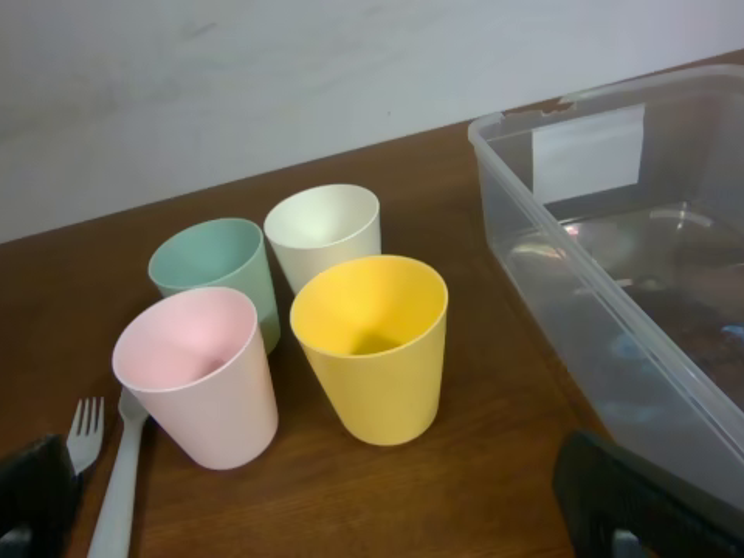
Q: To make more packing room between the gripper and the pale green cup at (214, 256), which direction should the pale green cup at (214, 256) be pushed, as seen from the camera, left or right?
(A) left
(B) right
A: A
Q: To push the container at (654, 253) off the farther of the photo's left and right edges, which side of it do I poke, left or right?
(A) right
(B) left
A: A
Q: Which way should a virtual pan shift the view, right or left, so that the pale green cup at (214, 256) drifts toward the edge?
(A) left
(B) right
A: B
